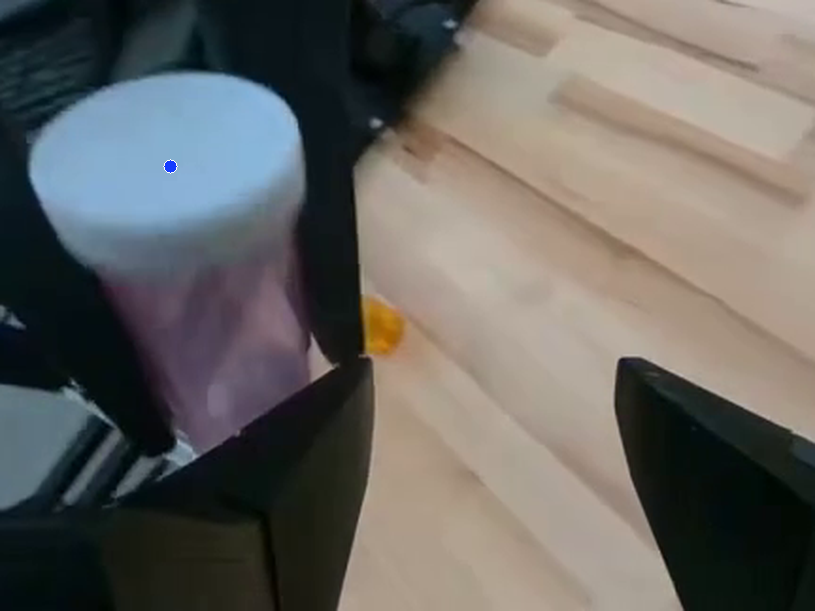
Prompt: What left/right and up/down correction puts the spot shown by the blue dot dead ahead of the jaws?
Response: 3.7 cm left and 4.5 cm up

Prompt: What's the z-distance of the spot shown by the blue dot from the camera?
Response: around 5.9 cm

